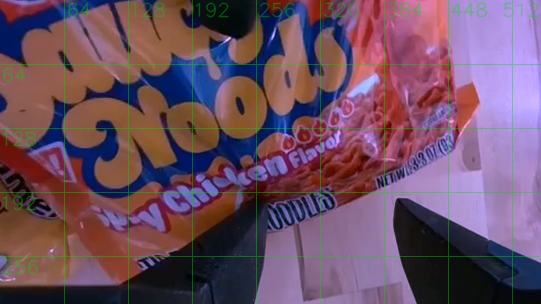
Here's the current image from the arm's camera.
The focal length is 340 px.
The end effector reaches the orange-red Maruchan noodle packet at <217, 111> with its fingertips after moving 32 mm to the left, 39 mm up and 15 mm back.
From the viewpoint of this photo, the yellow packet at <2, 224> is 90 mm away.
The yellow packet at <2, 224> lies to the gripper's left.
